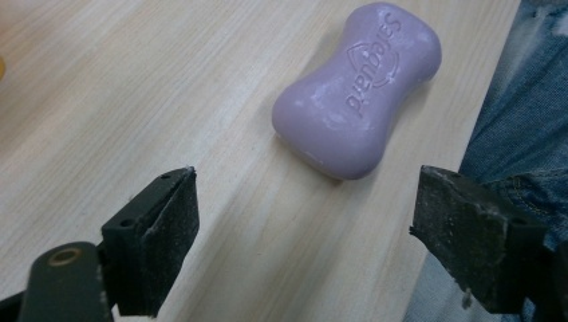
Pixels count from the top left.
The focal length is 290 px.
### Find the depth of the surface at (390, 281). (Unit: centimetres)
12.4

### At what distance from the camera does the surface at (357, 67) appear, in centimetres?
12.0

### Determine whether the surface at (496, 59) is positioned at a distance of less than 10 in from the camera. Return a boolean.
True

